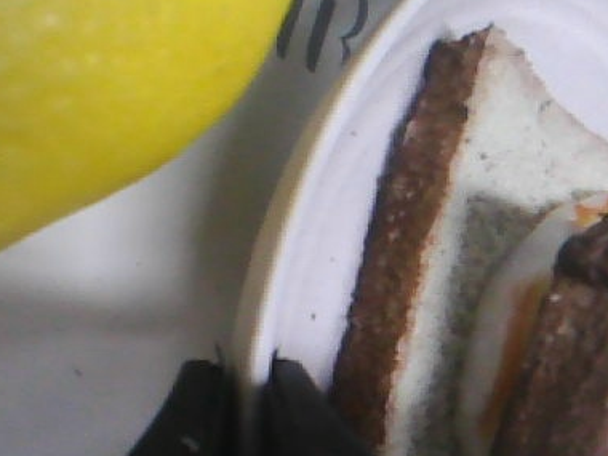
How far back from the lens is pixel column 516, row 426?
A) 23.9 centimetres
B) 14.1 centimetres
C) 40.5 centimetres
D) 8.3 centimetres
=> B)
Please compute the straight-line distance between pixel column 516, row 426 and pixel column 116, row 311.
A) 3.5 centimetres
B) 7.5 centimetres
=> B)
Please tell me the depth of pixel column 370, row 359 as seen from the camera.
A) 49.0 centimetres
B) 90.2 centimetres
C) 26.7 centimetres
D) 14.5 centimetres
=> D)
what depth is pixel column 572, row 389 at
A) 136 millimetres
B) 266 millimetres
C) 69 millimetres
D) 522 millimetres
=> A)
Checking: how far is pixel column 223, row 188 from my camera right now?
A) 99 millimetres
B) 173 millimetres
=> B)
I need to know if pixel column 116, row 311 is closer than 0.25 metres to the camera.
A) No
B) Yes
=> B)
